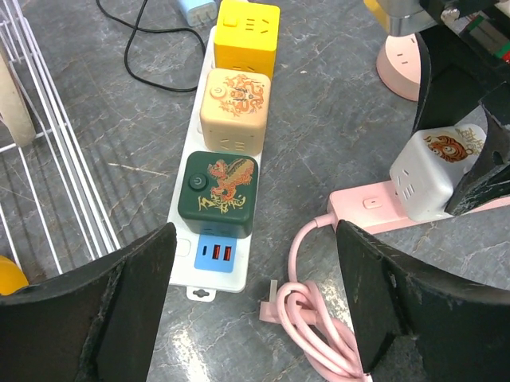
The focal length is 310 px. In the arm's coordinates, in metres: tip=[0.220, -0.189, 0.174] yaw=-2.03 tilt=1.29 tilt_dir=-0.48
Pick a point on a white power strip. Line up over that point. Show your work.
White power strip: at (202, 282)
Spot straight below the gripper: (250, 280)
Gap right in the image ≈ -0.042 m
Gap up in the image ≈ -0.006 m
Image right, in the arm's axes = (cos(yaw), sin(yaw)) = (cos(-2.03), sin(-2.03)) = (-0.443, -0.896)
Image up, in the arm's axes = (-sin(yaw), cos(yaw)) = (0.896, -0.443)
Move = gap right × image right + gap up × image up = -0.042 × (-0.443, -0.896) + (-0.006) × (0.896, -0.443) = (0.013, 0.040) m
New position = tip + move = (0.220, -0.189) + (0.013, 0.040) = (0.233, -0.149) m
Distance to move = √(0.013² + 0.040²) = 0.042 m
Already lined up (within 0.02 m)? 0.042 ≥ 0.02, so no
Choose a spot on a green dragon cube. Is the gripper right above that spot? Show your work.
Green dragon cube: at (218, 192)
Spot straight below the gripper: (250, 280)
Gap right in the image ≈ -0.025 m
Gap up in the image ≈ 0.051 m
Image right, in the arm's axes = (cos(yaw), sin(yaw)) = (cos(-2.03), sin(-2.03)) = (-0.443, -0.896)
Image up, in the arm's axes = (-sin(yaw), cos(yaw)) = (0.896, -0.443)
Move = gap right × image right + gap up × image up = -0.025 × (-0.443, -0.896) + 0.051 × (0.896, -0.443) = (0.057, 0.000) m
New position = tip + move = (0.220, -0.189) + (0.057, 0.000) = (0.277, -0.189) m
Distance to move = √(0.057² + 0.000²) = 0.057 m
Lined up (within 0.02 m)? 0.057 ≥ 0.02, so no
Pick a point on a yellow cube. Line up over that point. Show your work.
Yellow cube: at (247, 27)
Spot straight below the gripper: (250, 280)
Gap right in the image ≈ -0.005 m
Gap up in the image ≈ 0.218 m
Image right, in the arm's axes = (cos(yaw), sin(yaw)) = (cos(-2.03), sin(-2.03)) = (-0.443, -0.896)
Image up, in the arm's axes = (-sin(yaw), cos(yaw)) = (0.896, -0.443)
Move = gap right × image right + gap up × image up = -0.005 × (-0.443, -0.896) + 0.218 × (0.896, -0.443) = (0.198, -0.092) m
New position = tip + move = (0.220, -0.189) + (0.198, -0.092) = (0.418, -0.281) m
Distance to move = √(0.198² + (-0.092)²) = 0.218 m
Already lined up (within 0.02 m)? 0.218 ≥ 0.02, so no
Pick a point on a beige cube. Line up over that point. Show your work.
Beige cube: at (234, 109)
Spot straight below the gripper: (250, 280)
Gap right in the image ≈ -0.015 m
Gap up in the image ≈ 0.125 m
Image right, in the arm's axes = (cos(yaw), sin(yaw)) = (cos(-2.03), sin(-2.03)) = (-0.443, -0.896)
Image up, in the arm's axes = (-sin(yaw), cos(yaw)) = (0.896, -0.443)
Move = gap right × image right + gap up × image up = -0.015 × (-0.443, -0.896) + 0.125 × (0.896, -0.443) = (0.119, -0.042) m
New position = tip + move = (0.220, -0.189) + (0.119, -0.042) = (0.339, -0.231) m
Distance to move = √(0.119² + (-0.042)²) = 0.126 m
Already lined up (within 0.02 m)? 0.126 ≥ 0.02, so no
